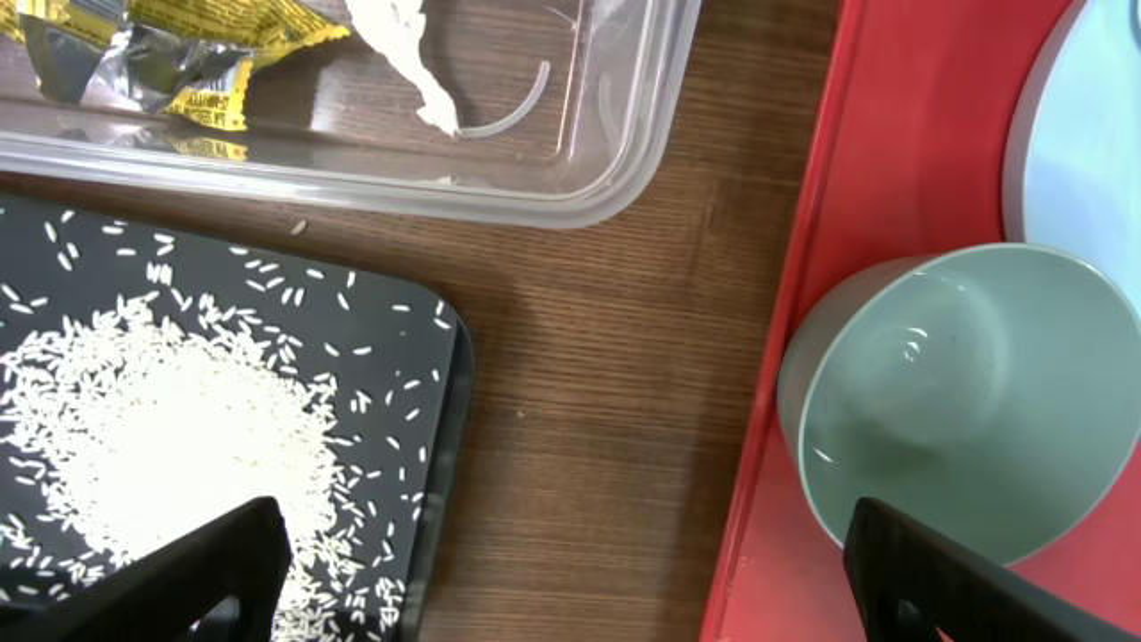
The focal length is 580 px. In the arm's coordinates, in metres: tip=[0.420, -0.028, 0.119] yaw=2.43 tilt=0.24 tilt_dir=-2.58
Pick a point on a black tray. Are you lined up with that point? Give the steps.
Black tray: pixel (425, 336)
Going straight down, the gripper lands at: (545, 334)
Gap right in the image ≈ -0.045 m
Gap up in the image ≈ 0.000 m
Image right, in the arm's axes = (cos(yaw), sin(yaw)) = (cos(2.43), sin(2.43)) = (-0.757, 0.653)
Image up, in the arm's axes = (-sin(yaw), cos(yaw)) = (-0.653, -0.757)
Move = gap right · image right + gap up · image up = -0.045 · (-0.757, 0.653) + 0.000 · (-0.653, -0.757) = (0.034, -0.029) m
Goal = tip + move = (0.420, -0.028) + (0.034, -0.029) = (0.454, -0.057) m
Distance to move = √(0.034² + (-0.029)²) = 0.045 m
Lined up (within 0.02 m)? 0.045 ≥ 0.02, so no
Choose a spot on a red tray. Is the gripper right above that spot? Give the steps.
Red tray: pixel (933, 59)
Going straight down, the gripper lands at: (545, 334)
Gap right in the image ≈ 0.139 m
Gap up in the image ≈ 0.100 m
Image right, in the arm's axes = (cos(yaw), sin(yaw)) = (cos(2.43), sin(2.43)) = (-0.757, 0.653)
Image up, in the arm's axes = (-sin(yaw), cos(yaw)) = (-0.653, -0.757)
Move = gap right · image right + gap up · image up = 0.139 · (-0.757, 0.653) + 0.100 · (-0.653, -0.757) = (-0.171, 0.015) m
Goal = tip + move = (0.420, -0.028) + (-0.171, 0.015) = (0.249, -0.013) m
Distance to move = √((-0.171)² + 0.015²) = 0.172 m
Lined up (within 0.02 m)? 0.172 ≥ 0.02, so no
